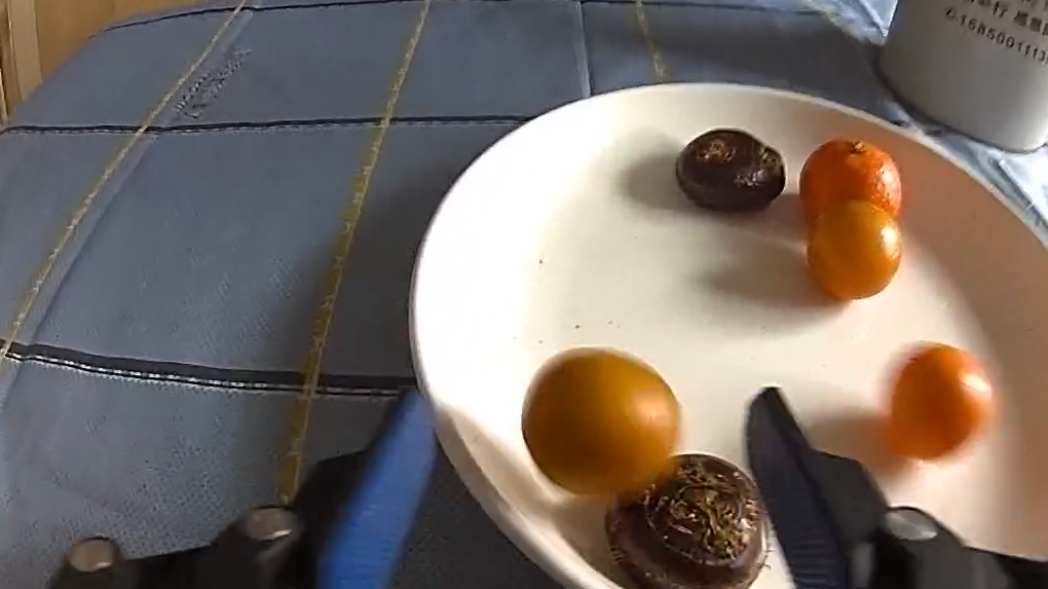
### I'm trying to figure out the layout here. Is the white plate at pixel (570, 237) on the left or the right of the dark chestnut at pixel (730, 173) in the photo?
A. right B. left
B

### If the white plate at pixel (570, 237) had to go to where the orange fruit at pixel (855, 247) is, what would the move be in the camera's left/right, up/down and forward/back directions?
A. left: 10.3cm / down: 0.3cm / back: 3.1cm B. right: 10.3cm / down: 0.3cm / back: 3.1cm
B

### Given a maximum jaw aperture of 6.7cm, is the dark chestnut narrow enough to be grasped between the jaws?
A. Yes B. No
A

